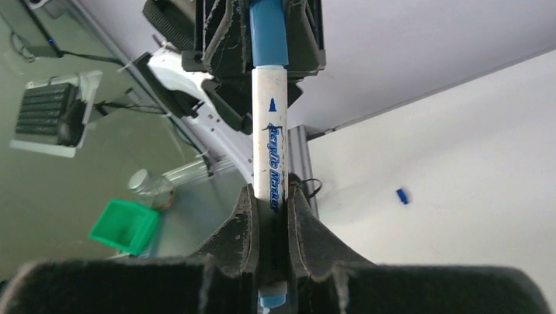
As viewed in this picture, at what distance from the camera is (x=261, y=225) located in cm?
9.8

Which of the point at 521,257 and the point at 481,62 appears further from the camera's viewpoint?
the point at 481,62

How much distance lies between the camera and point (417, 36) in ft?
2.56

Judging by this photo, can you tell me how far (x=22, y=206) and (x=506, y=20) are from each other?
5.531 feet

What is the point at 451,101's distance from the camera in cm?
77.3

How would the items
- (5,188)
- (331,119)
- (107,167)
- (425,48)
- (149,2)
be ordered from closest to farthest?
(149,2) < (425,48) < (331,119) < (107,167) < (5,188)

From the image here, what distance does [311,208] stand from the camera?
742 millimetres

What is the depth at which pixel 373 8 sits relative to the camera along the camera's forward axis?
2.404 ft

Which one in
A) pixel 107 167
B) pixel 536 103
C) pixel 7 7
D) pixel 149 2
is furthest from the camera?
pixel 107 167

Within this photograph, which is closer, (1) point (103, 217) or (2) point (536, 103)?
(2) point (536, 103)

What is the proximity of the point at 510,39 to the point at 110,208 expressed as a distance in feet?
3.74

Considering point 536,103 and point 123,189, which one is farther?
point 123,189

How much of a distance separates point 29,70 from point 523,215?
1.17m

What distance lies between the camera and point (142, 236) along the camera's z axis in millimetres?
878

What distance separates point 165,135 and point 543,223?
930mm

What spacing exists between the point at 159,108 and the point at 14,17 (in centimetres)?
34.0

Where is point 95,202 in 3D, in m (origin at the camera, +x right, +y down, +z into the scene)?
(-0.693, 0.174, 1.272)

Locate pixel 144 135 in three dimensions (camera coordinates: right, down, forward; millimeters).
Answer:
(-412, -67, 1029)

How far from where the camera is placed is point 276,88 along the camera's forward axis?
112 mm

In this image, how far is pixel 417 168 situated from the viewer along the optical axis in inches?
27.27

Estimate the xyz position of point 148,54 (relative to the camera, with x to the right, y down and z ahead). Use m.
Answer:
(-0.185, -0.147, 0.477)

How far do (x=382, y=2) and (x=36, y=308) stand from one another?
0.81 metres

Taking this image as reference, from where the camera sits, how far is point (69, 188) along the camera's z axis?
3.996 feet
